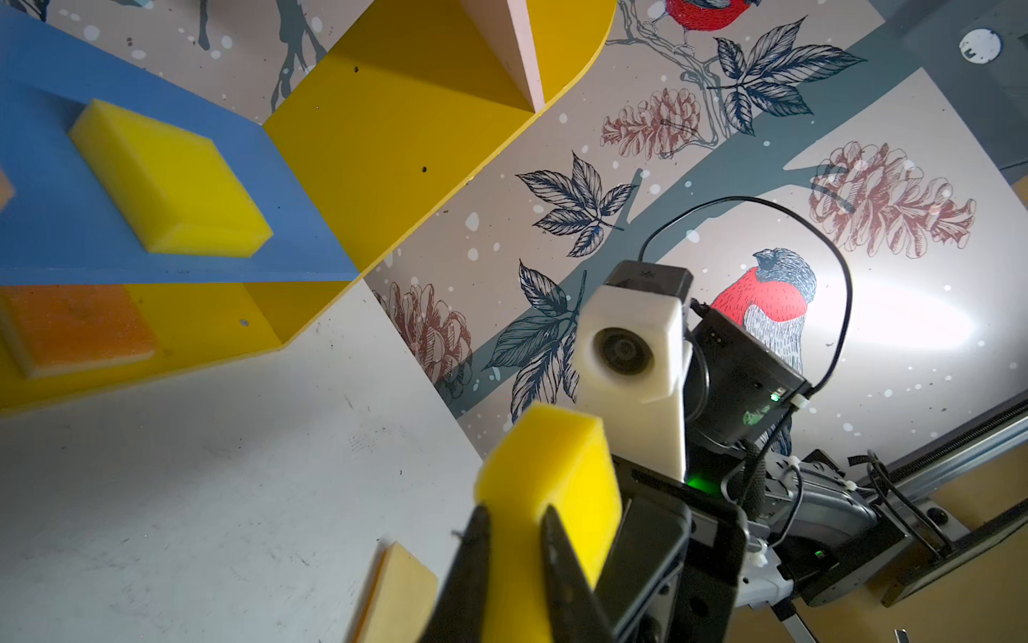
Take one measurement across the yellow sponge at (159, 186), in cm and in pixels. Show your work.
Actual size ≈ 8.0 cm
Opposite edges: (121, 212), (216, 148)
Apparent size = √((216 - 121)² + (212 - 148)²) = 115 px
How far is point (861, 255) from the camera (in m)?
0.595
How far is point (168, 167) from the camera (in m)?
0.225
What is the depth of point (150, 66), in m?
0.419
